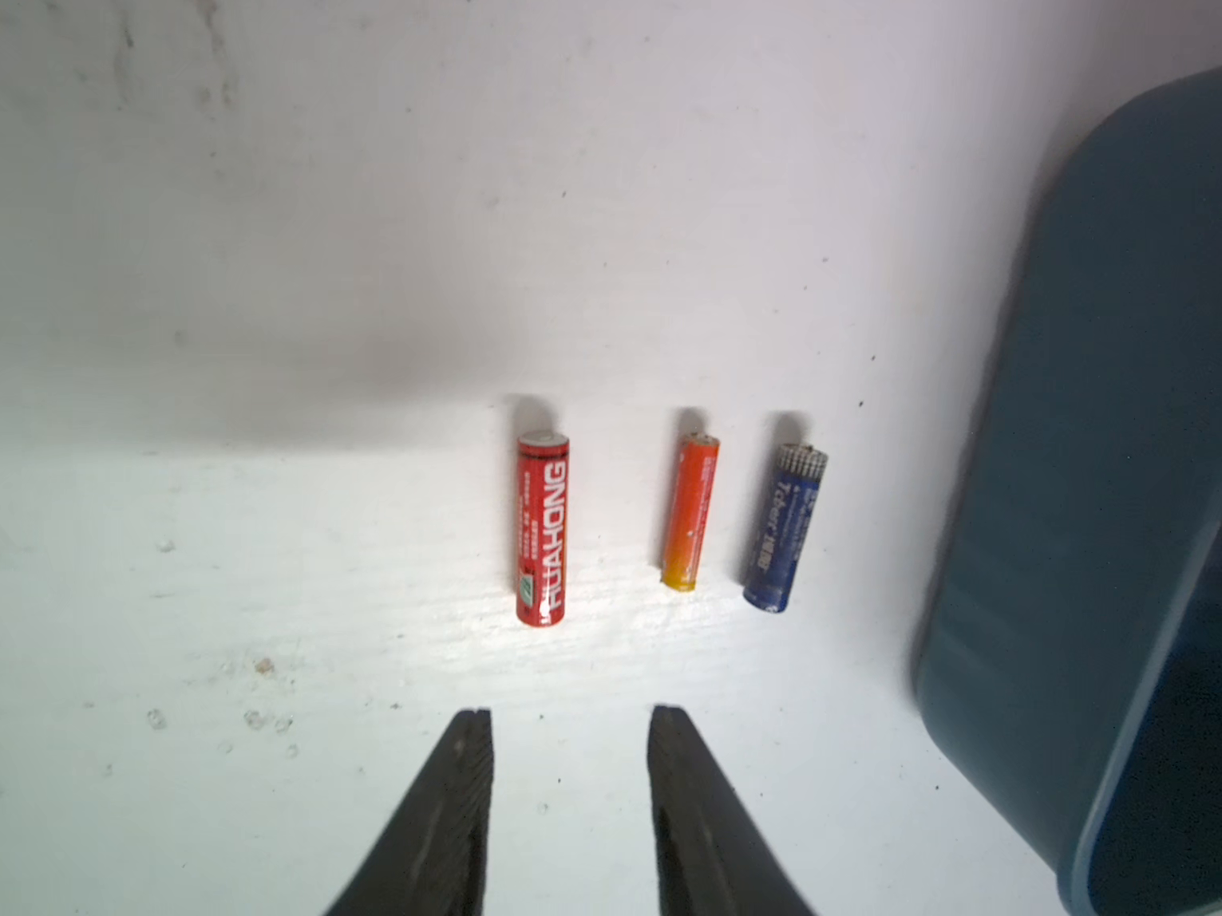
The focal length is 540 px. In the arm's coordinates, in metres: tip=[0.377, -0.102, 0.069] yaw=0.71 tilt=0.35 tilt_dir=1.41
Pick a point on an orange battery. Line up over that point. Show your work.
Orange battery: pixel (689, 512)
Going straight down, the gripper lands at: (525, 583)
Offset right in the image ≈ 0.047 m
Offset up in the image ≈ 0.015 m
Image right, in the arm's axes = (cos(yaw), sin(yaw)) = (cos(0.71), sin(0.71)) = (0.758, 0.652)
Image up, in the arm's axes = (-sin(yaw), cos(yaw)) = (-0.652, 0.758)
Move = offset right · image right + offset up · image up = 0.047 · (0.758, 0.652) + 0.015 · (-0.652, 0.758) = (0.026, 0.042) m
Goal = tip + move = (0.377, -0.102) + (0.026, 0.042) = (0.403, -0.060) m
Distance to move = √(0.026² + 0.042²) = 0.049 m
Lined up before moving (within 0.02 m)? 0.049 ≥ 0.02, so no
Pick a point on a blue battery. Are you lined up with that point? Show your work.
Blue battery: pixel (785, 526)
Going straight down, the gripper lands at: (525, 583)
Offset right in the image ≈ 0.077 m
Offset up in the image ≈ 0.008 m
Image right, in the arm's axes = (cos(yaw), sin(yaw)) = (cos(0.71), sin(0.71)) = (0.758, 0.652)
Image up, in the arm's axes = (-sin(yaw), cos(yaw)) = (-0.652, 0.758)
Move = offset right · image right + offset up · image up = 0.077 · (0.758, 0.652) + 0.008 · (-0.652, 0.758) = (0.053, 0.056) m
Goal = tip + move = (0.377, -0.102) + (0.053, 0.056) = (0.430, -0.046) m
Distance to move = √(0.053² + 0.056²) = 0.077 m
Lined up (within 0.02 m)? 0.077 ≥ 0.02, so no
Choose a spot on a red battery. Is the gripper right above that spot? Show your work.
Red battery: pixel (541, 529)
Going straight down, the gripper lands at: (525, 583)
Offset right in the image ≈ 0.005 m
Offset up in the image ≈ 0.015 m
Image right, in the arm's axes = (cos(yaw), sin(yaw)) = (cos(0.71), sin(0.71)) = (0.758, 0.652)
Image up, in the arm's axes = (-sin(yaw), cos(yaw)) = (-0.652, 0.758)
Move = offset right · image right + offset up · image up = 0.005 · (0.758, 0.652) + 0.015 · (-0.652, 0.758) = (-0.006, 0.015) m
Goal = tip + move = (0.377, -0.102) + (-0.006, 0.015) = (0.371, -0.087) m
Distance to move = √((-0.006)² + 0.015²) = 0.016 m
Lined up (within 0.02 m)? 0.016 < 0.02, so yes
